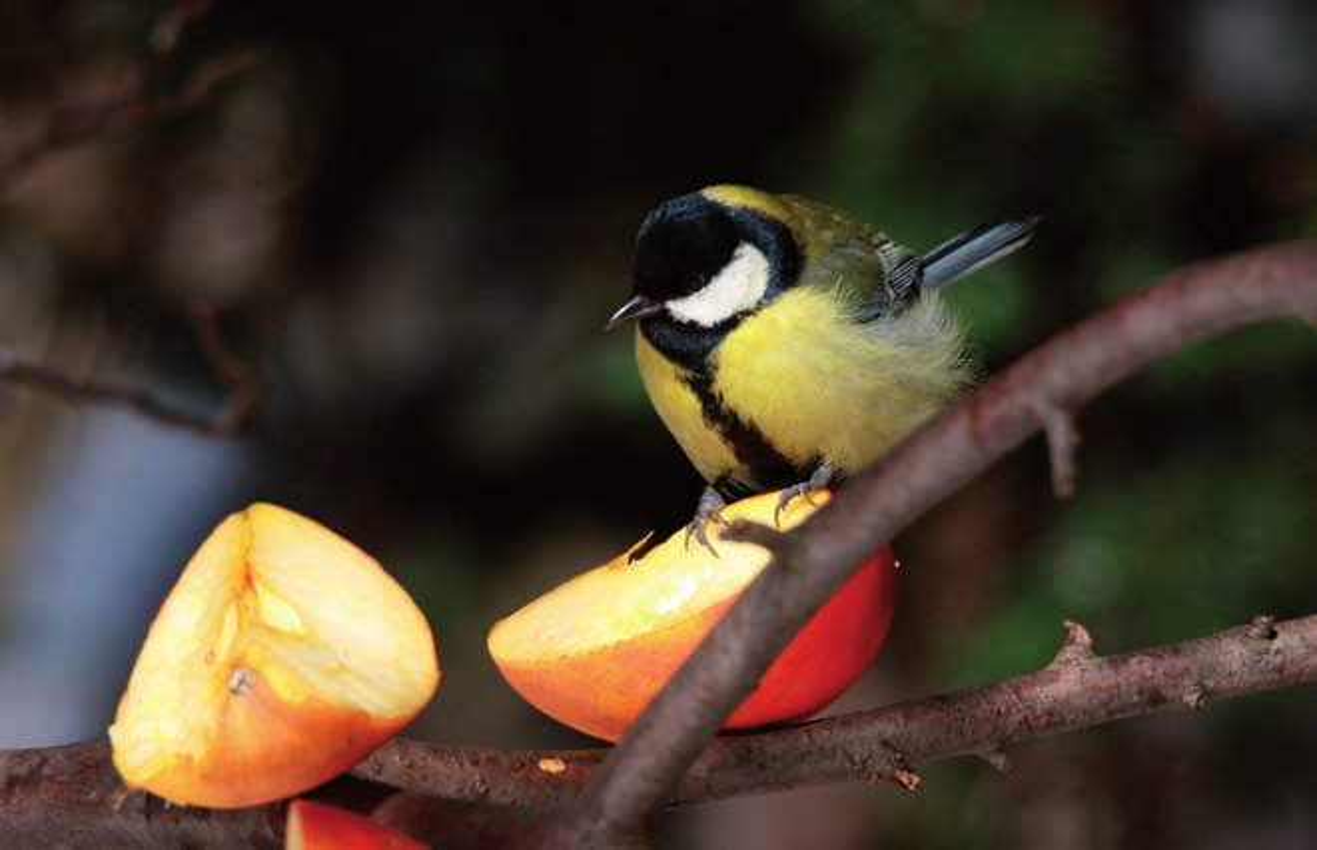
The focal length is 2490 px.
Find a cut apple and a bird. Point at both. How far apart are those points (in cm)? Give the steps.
Cut apple: pixel (665, 625), depth ≈ 36.6 cm
Bird: pixel (793, 338), depth ≈ 52.0 cm
Difference in the image plane ≈ 5.5 cm
Depth difference = 52.0 − 36.6 = 15.4 cm
Straight-line distance = √(difference in the image plane² + depth difference²) = √(5.5² + 15.4²) = 16.4 cm
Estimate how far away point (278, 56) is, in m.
0.63
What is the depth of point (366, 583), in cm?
36.7
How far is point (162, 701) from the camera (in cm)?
36.0
